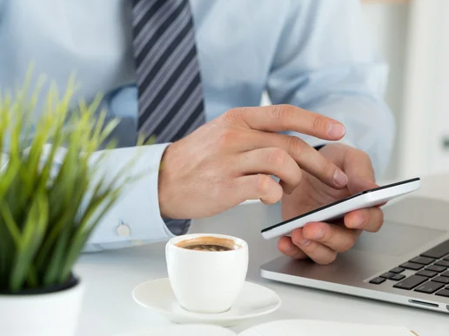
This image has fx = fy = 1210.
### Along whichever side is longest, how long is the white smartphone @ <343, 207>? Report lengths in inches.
I'd say 5.6 in.

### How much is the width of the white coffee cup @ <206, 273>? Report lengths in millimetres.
About 60 mm, judging by the image.

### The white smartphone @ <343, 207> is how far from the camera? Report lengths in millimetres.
Looks like 1031 mm.

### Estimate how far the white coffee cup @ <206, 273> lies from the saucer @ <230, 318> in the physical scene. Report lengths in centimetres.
The distance is about 3.8 cm.

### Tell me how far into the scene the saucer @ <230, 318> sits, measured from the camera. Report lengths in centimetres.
Roughly 91.0 cm from the viewpoint.

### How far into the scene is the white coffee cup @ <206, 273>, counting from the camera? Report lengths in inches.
It's roughly 36.0 in from the lens.

